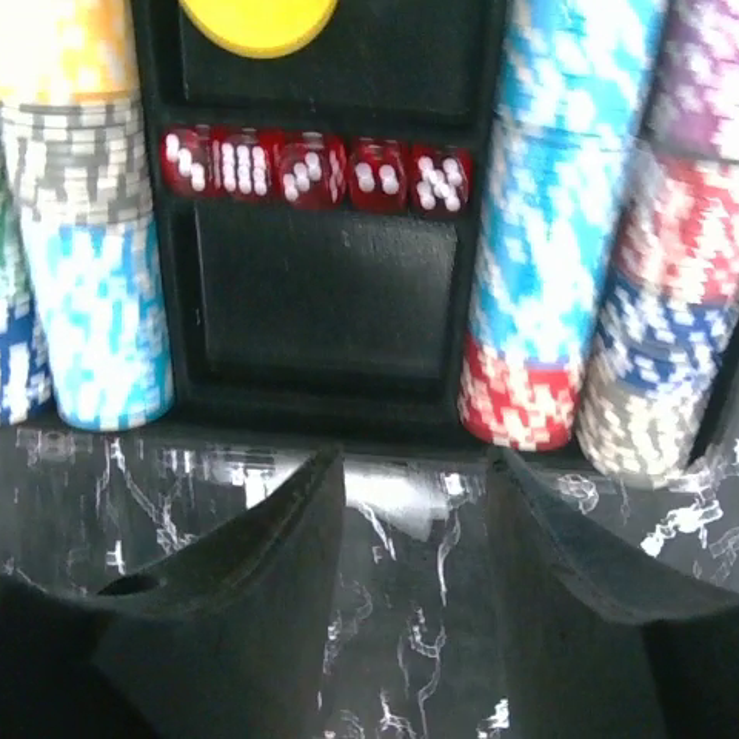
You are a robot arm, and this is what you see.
Could you work out how far sideways the hand must move to line up with the yellow disc at pixel x=259, y=30, in centimeters? Digits only. Use signs: + is right. -> -3.8
How far do I need to slide sideways to line up with the red dice at pixel x=377, y=162, in centimeters? Digits only. Count right as positive. -> -0.4
how far to the blue disc at pixel x=96, y=273 from the fingertips
Give it in centimeters. Digits only. -> 11.6
how far forward must the claw go to be level with the yellow disc at pixel x=259, y=30
Give it in centimeters. Digits only. -> 12.2
